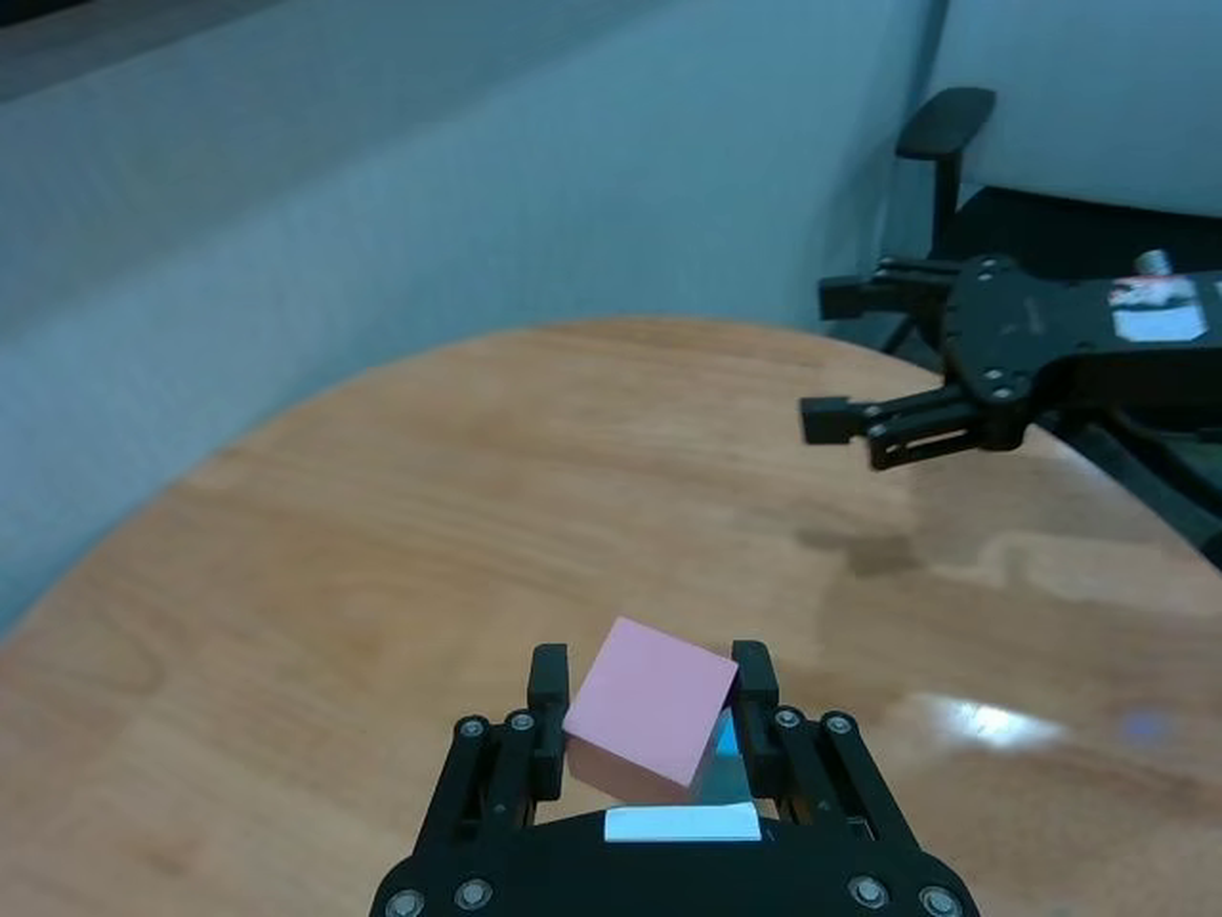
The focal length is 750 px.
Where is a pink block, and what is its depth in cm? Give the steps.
Location: (642, 715)
Edges: (615, 795), (677, 639)
Apparent size = √((677 - 615)² + (795 - 639)²) = 168 px
True size ≈ 3.7 cm
Distance = focal length · true size / apparent size = 750 · 3.7 / 168 = 16.5 cm
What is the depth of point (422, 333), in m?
0.575
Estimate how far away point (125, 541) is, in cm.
42.5
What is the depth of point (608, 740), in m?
0.157
